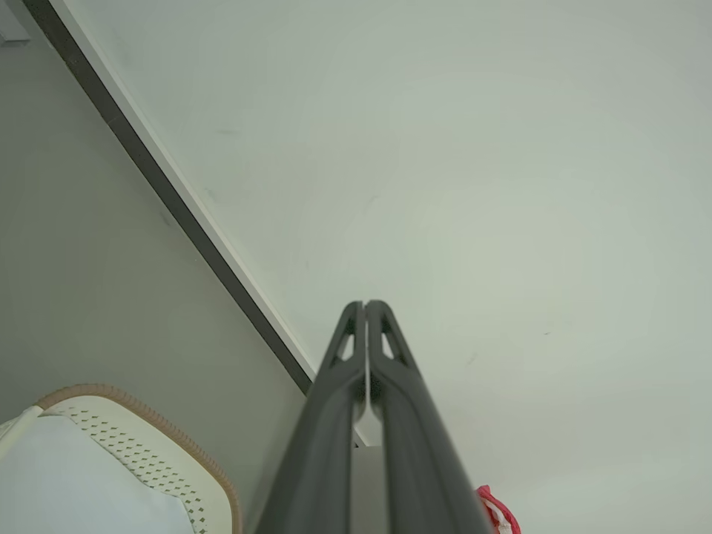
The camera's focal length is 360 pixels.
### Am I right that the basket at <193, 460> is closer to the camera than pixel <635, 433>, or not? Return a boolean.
true

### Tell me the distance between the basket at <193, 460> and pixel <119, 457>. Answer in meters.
around 0.090 m

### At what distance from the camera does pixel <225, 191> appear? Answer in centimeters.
around 68.1 cm

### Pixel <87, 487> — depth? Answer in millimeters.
around 379 mm

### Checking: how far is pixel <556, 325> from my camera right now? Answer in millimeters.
around 732 mm

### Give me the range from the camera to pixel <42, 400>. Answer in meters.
around 0.295 m

